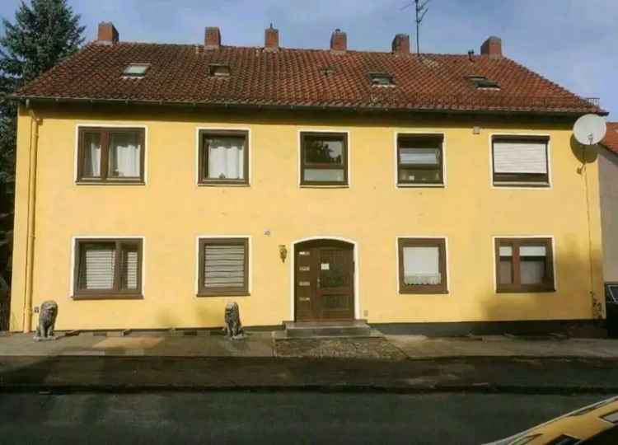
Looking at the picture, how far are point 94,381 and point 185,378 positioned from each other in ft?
4.66

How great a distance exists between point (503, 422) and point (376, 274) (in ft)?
23.1

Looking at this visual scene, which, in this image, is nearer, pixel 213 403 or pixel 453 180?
pixel 213 403

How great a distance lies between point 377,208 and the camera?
13711 mm

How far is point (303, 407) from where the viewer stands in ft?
23.9

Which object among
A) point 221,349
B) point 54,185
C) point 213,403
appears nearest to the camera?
point 213,403

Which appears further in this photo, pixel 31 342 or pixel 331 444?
pixel 31 342

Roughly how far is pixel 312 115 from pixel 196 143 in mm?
3196

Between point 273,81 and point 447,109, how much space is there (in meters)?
5.03

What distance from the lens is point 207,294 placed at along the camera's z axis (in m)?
13.0

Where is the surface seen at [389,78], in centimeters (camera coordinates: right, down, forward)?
(252, -451, 1603)

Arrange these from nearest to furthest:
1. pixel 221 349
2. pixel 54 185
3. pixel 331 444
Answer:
1. pixel 331 444
2. pixel 221 349
3. pixel 54 185

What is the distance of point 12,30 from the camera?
77.1 ft

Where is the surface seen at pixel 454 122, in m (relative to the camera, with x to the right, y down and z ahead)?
(4.03, -2.78, 14.18)

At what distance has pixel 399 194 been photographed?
13812 mm

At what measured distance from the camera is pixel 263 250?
1330 cm

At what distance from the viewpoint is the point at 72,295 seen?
12688mm

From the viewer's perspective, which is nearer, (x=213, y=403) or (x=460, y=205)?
(x=213, y=403)

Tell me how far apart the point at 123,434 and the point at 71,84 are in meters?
10.5

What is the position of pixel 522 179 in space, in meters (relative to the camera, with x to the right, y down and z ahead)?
(5.92, -1.20, 14.20)

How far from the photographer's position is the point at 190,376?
873 cm

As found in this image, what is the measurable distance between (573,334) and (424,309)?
413 cm

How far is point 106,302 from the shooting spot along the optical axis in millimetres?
12773
